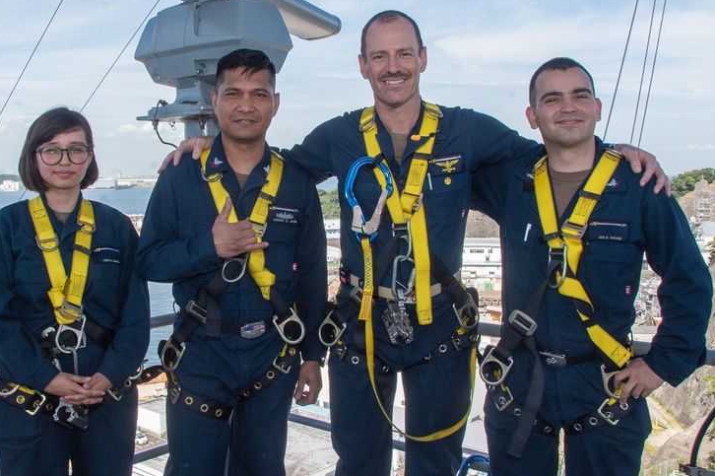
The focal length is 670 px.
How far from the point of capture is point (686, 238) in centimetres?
214

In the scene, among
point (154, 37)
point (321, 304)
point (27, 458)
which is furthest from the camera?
point (154, 37)

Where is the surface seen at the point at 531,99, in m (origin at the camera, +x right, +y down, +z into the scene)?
(0.61, -0.49, 2.41)

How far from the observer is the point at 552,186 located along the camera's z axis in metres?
2.32

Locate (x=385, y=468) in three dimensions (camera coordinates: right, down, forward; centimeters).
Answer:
(11, 88, 254)

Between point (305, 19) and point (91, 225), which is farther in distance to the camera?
point (305, 19)

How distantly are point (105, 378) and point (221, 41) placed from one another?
58.6 inches

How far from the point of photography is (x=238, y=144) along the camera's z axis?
249 cm

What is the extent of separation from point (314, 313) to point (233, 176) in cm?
61

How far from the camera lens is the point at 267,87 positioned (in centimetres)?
245

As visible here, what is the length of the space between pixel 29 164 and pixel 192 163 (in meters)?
0.57

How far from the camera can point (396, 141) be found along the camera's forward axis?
2494 millimetres

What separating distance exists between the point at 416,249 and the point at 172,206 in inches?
35.8

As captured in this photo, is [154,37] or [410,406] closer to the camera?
[410,406]

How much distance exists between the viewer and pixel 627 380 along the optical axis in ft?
7.07

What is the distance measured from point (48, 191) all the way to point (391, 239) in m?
1.22

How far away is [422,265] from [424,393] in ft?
1.52

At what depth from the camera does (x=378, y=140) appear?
247 cm

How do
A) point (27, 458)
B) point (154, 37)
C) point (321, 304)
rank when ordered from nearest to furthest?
point (27, 458) < point (321, 304) < point (154, 37)

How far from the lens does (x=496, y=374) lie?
2.29 metres

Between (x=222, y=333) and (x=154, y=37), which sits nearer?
(x=222, y=333)

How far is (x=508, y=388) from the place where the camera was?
2293mm

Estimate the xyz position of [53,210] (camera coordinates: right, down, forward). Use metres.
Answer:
(-1.06, -0.10, 2.26)
